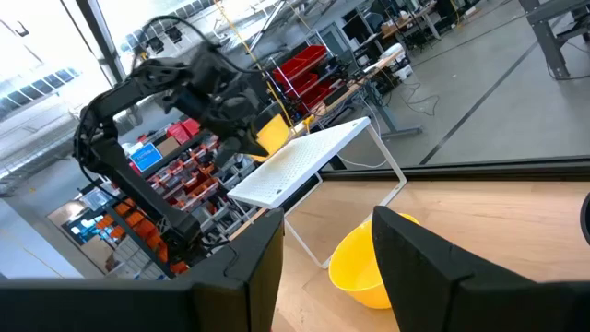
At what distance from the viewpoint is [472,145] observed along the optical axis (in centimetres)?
222.2

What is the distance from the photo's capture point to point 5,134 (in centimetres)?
329.4

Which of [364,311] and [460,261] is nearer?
[460,261]

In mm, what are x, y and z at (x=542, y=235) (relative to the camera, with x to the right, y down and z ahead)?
(229, 63, 275)

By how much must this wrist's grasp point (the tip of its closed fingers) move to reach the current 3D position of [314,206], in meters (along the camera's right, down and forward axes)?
(0.032, 0.069, 0.582)

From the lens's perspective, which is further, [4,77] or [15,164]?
[15,164]

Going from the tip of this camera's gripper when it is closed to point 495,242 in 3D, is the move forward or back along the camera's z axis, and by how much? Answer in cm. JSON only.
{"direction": "forward", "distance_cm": 19.2}

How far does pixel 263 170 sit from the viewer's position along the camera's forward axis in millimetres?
671

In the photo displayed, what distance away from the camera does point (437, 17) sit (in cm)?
475.0

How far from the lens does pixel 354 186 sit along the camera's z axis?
2.109 feet

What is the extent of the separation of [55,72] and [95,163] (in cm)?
351.9

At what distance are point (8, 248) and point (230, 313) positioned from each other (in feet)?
17.689

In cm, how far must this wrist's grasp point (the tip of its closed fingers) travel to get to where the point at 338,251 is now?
28.9

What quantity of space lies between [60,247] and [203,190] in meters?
3.231

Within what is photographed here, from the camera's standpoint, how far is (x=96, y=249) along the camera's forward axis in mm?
4441

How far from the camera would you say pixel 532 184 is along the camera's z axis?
1.102 feet

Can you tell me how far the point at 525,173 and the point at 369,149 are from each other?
2926 millimetres

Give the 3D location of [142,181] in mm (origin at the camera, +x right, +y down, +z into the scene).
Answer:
(-346, 29, 666)

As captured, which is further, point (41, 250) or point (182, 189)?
point (41, 250)

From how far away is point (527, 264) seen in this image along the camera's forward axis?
261mm

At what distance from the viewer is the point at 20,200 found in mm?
3964

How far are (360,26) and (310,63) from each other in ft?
4.787

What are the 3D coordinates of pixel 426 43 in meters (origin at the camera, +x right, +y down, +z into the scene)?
(2.161, -2.069, 4.932)

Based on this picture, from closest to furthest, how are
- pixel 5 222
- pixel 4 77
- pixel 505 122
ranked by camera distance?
1. pixel 505 122
2. pixel 4 77
3. pixel 5 222

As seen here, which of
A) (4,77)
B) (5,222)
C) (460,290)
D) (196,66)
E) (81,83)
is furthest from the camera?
(5,222)

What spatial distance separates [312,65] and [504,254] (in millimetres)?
3558

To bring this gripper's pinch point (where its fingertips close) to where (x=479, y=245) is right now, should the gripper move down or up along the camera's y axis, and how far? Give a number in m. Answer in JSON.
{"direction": "down", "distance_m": 0.063}
